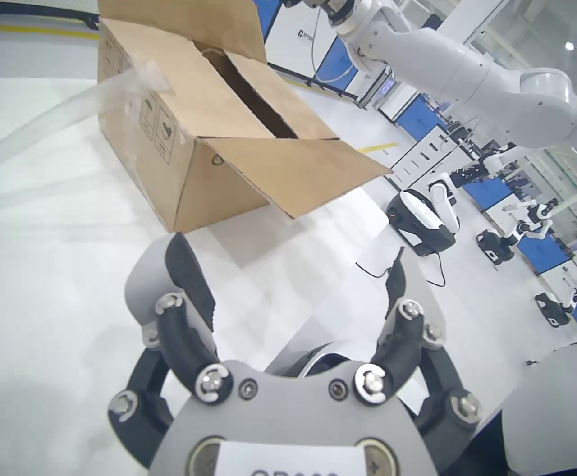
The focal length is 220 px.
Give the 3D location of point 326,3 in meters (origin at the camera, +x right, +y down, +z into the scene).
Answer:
(0.046, -0.347, 0.294)

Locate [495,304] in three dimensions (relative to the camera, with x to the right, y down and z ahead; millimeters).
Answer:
(2484, 832, 2528)

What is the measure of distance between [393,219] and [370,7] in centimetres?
212.1

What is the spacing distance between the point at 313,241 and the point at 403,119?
7217mm

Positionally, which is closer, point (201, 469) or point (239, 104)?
point (201, 469)

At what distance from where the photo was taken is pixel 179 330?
7.5 cm

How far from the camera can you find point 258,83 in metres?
0.355

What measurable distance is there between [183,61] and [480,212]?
6.090 meters

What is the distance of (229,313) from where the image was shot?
0.283 meters

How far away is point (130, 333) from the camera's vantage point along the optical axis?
0.708 feet

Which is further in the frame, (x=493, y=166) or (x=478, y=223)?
(x=478, y=223)

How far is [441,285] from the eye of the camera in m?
2.116

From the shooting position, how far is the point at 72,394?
0.169 meters

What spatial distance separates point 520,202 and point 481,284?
2.778 meters

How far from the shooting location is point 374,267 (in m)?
1.613

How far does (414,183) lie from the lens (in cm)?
289.8

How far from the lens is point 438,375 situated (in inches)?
2.77

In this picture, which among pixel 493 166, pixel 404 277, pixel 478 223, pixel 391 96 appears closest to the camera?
pixel 404 277

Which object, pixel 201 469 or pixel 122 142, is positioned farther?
pixel 122 142

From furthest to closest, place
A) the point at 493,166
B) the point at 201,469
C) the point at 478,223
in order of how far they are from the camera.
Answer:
the point at 478,223 > the point at 493,166 > the point at 201,469

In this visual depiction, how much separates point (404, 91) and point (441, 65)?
690.5 cm

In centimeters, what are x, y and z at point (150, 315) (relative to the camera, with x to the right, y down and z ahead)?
(-5.8, 3.1, 8.4)

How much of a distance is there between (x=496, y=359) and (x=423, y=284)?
281.3 centimetres
